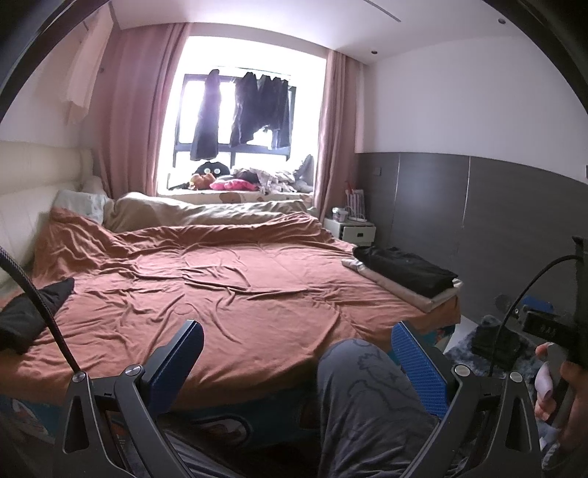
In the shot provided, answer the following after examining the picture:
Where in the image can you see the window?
[243,110]

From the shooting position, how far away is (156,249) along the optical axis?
930 mm

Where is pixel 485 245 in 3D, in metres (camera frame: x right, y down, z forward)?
(1.287, -0.054, 1.120)

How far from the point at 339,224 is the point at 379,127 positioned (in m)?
1.15

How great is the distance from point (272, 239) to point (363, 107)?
2.02m

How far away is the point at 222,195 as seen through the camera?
6.208 ft

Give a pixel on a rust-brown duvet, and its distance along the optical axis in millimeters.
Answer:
(221, 279), 722 millimeters

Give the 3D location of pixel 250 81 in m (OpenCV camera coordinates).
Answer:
(-0.509, -1.913, 1.925)

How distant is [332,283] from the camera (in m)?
0.75

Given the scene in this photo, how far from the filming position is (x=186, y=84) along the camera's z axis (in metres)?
1.94

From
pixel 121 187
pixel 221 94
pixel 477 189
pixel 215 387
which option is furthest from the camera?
pixel 221 94

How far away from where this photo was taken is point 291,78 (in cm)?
214.3

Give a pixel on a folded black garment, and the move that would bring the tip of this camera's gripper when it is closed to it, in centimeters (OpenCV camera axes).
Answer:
(406, 270), offset (36.5, 2.2, 54.5)

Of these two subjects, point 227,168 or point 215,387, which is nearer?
point 215,387

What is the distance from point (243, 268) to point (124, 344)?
1.757 ft

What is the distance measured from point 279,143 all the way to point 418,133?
1451 mm

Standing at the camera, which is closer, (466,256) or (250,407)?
(250,407)

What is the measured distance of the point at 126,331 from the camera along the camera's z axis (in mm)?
393

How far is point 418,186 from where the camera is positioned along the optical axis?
1.62 metres

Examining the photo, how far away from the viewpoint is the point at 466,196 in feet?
4.04
